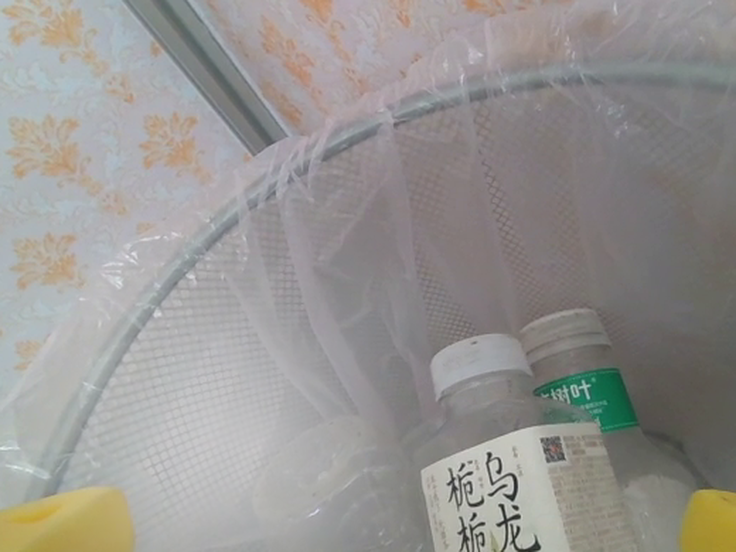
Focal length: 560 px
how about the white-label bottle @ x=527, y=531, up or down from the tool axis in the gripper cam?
down
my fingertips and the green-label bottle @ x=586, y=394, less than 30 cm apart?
yes
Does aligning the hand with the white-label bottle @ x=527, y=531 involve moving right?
yes
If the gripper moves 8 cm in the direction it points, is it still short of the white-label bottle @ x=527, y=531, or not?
no
